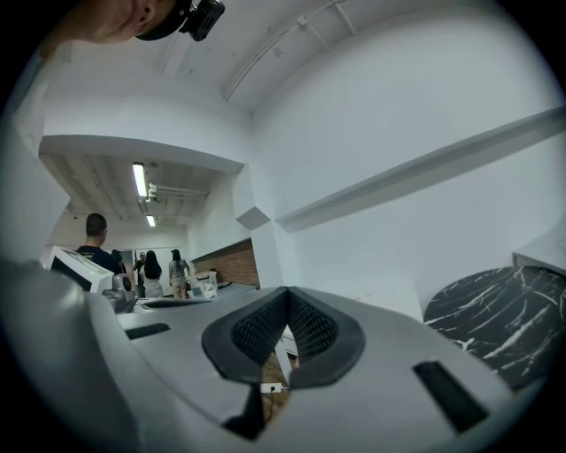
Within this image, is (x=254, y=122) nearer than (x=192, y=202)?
Yes

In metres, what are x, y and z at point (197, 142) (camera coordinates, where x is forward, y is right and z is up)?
(1.018, -0.838, 0.785)

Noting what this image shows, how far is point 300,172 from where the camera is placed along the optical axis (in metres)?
1.051

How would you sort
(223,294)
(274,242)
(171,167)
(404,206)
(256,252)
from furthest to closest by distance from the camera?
(171,167), (223,294), (256,252), (274,242), (404,206)

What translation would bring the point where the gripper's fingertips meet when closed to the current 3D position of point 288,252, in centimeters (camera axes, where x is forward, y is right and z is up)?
(117.1, 3.7, -22.1)

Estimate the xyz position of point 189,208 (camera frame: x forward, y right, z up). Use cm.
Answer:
(382.4, -315.1, 52.6)

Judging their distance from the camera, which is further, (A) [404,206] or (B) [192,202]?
(B) [192,202]

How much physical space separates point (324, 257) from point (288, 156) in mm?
950

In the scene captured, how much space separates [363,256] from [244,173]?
1320 millimetres

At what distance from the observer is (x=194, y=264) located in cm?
473.9

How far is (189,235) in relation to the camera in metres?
4.535

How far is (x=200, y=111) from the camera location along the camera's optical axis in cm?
108.0

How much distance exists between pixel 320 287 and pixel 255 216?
897 mm

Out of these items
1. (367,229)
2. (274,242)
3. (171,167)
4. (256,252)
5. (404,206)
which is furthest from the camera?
(171,167)

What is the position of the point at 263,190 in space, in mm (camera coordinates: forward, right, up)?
(1284, -214, 333)

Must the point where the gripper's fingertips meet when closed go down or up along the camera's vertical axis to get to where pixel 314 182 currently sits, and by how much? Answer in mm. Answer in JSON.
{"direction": "up", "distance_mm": 366}

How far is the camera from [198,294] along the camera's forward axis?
1.638 m

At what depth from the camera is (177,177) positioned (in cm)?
248.1

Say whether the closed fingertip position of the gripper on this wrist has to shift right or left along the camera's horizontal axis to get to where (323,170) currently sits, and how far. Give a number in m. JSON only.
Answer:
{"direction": "right", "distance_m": 0.279}

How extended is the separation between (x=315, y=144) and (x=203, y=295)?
2.264 meters

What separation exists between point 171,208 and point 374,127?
5094mm

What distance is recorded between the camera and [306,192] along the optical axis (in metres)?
1.013

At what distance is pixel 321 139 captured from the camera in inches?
35.74

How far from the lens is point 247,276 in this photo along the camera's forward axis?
1941 mm

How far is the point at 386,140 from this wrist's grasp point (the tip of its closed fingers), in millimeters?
968

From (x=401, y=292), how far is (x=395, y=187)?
71.0 centimetres

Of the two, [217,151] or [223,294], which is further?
[223,294]
